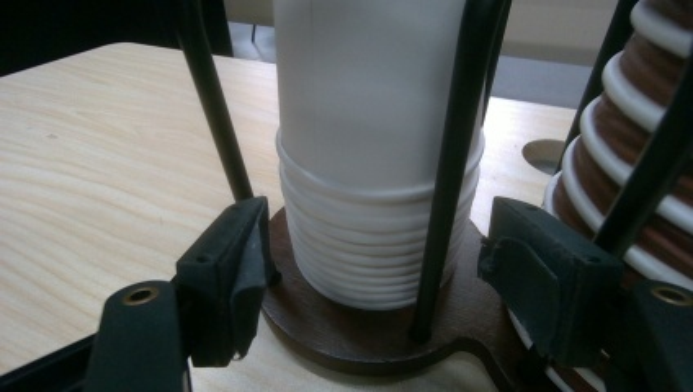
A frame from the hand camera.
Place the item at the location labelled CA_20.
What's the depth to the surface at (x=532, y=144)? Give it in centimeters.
26 cm
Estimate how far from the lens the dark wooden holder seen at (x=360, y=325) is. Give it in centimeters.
13 cm
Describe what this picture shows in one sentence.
A gripper's two dark jaws are open in front of a stack of white cups or lids in a dark holder with black rods, on a light wood-grain table, with a brown and white stack to the right.
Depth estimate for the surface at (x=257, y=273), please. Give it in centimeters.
8 cm
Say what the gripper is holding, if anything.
Nothing; its jaws are open.
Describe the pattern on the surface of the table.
The table has a light wood-grain pattern.
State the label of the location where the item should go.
CA_20
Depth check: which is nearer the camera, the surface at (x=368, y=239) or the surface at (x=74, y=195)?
the surface at (x=368, y=239)
